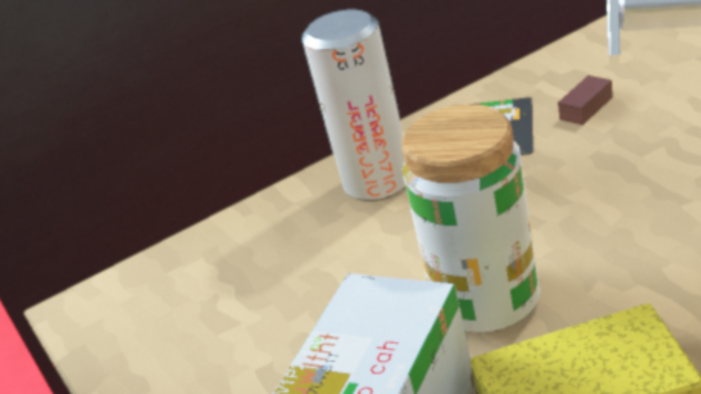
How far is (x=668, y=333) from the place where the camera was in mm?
556

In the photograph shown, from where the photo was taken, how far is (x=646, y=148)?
755 mm

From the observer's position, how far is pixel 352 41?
70.2cm

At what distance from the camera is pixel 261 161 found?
1086 millimetres

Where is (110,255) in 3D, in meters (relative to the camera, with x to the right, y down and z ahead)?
(-0.237, 0.059, 1.039)

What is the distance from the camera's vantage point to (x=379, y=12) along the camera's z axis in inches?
42.86

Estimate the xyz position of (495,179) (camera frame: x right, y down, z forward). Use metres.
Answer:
(0.080, -0.010, 0.569)

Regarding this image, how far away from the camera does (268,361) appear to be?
2.150 ft

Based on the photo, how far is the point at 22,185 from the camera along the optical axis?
0.96m

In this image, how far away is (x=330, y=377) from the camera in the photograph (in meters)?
0.52

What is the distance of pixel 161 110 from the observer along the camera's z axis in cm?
100.6
